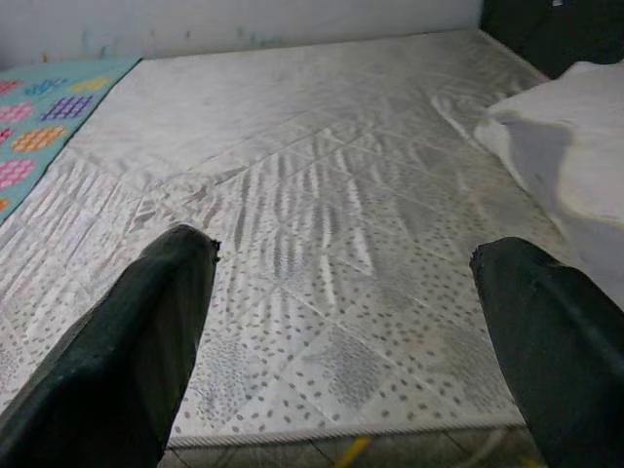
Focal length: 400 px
Identify whichever of the point at column 404, row 122 and the point at column 342, row 392 lies farther from the camera.
the point at column 404, row 122

Identify whichever of the point at column 355, row 410 and the point at column 156, row 130 lies farther from the camera.
the point at column 156, row 130

Identify whichever of the point at column 105, row 169 and the point at column 230, row 218 lies farther from the camera.
the point at column 105, row 169

Find the depth of the point at column 510, row 132.
71.3 cm

How much is the distance from the point at column 230, row 218 to the point at column 342, row 392?
36.4 cm

Quick check: how far is the point at column 156, row 130 from the point at column 404, row 122?
59.7 cm

